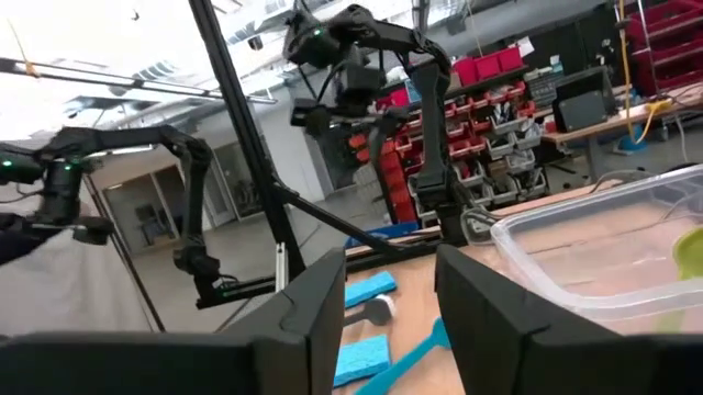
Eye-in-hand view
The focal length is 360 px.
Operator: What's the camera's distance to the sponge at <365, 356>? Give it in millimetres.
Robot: 439 millimetres or so.
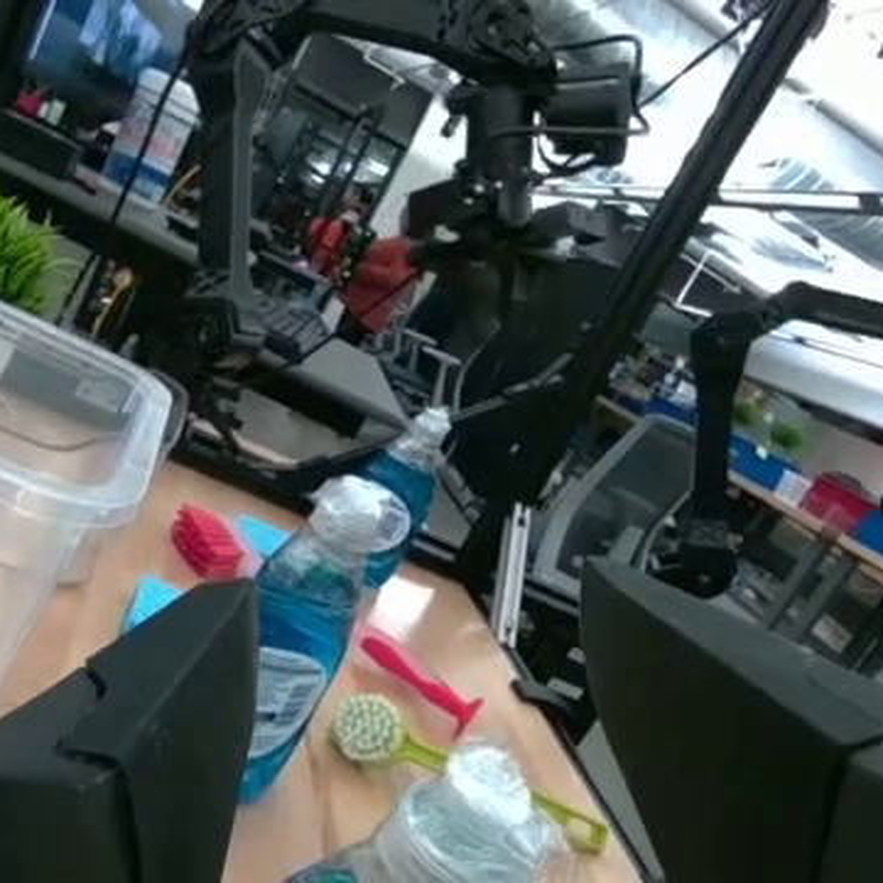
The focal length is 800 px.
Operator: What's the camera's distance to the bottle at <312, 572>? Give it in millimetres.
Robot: 342 millimetres or so.
